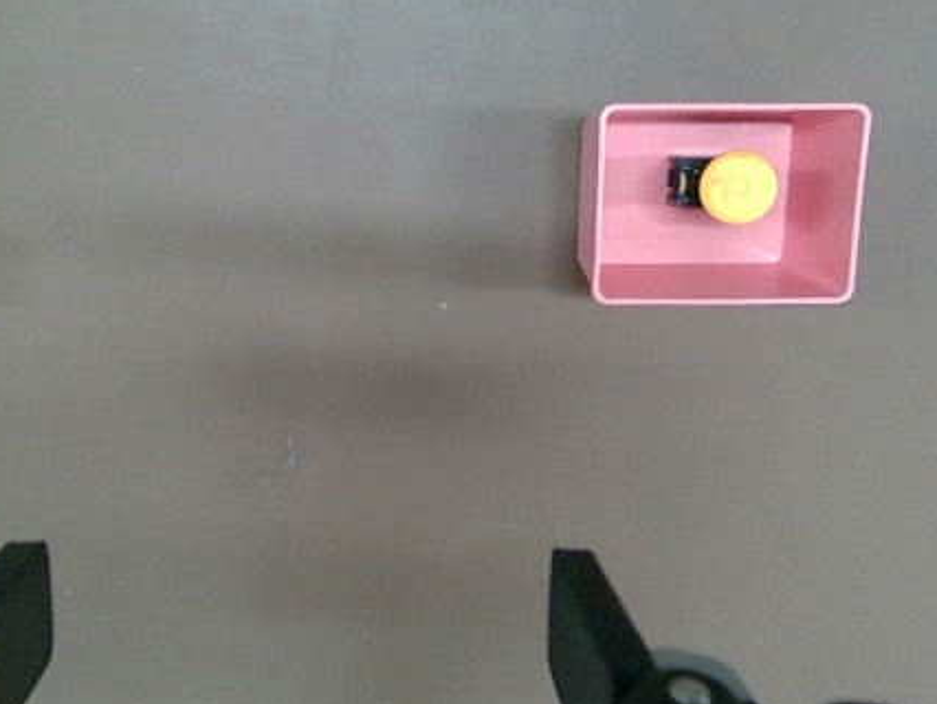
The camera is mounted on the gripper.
Input: how far to the yellow button located at (737,181) from the fingertips
A. 0.361 metres B. 1.367 metres C. 0.702 metres
Output: A
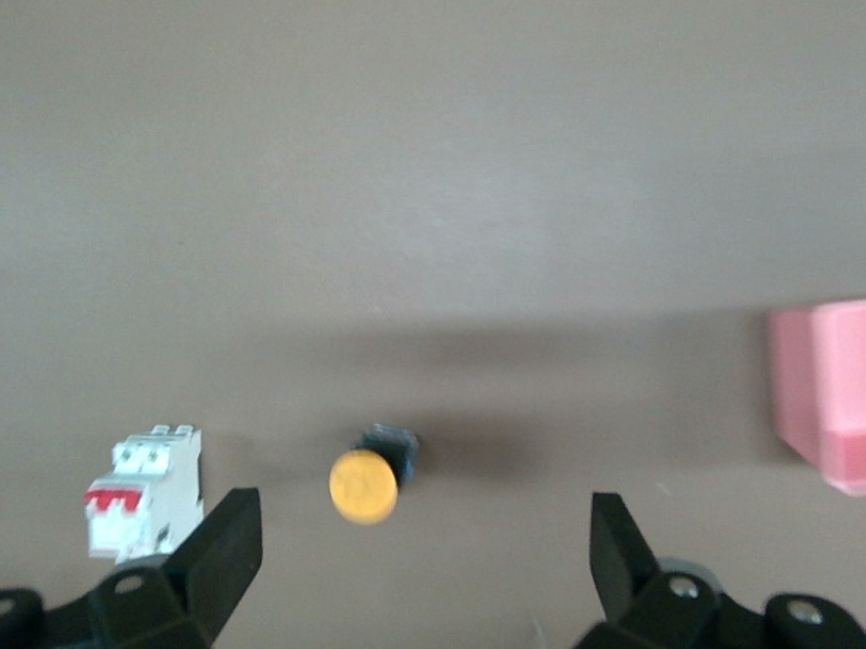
Input: how far to the yellow cap located at (363,485) from the fingertips
A. 0.104 metres B. 0.268 metres C. 0.429 metres D. 0.167 metres
Output: D
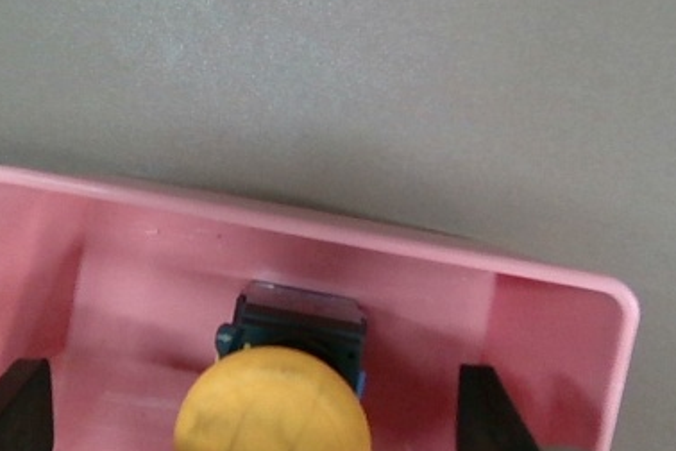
Input: how far to the yellow cap located at (272,432) from the fingertips
A. 0.058 metres B. 0.018 metres C. 0.033 metres D. 0.105 metres
Output: C
